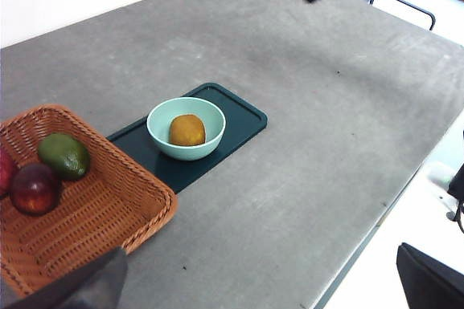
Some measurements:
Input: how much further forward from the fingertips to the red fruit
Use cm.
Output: About 31.6 centimeters along the axis.
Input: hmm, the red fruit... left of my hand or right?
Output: I'd say left.
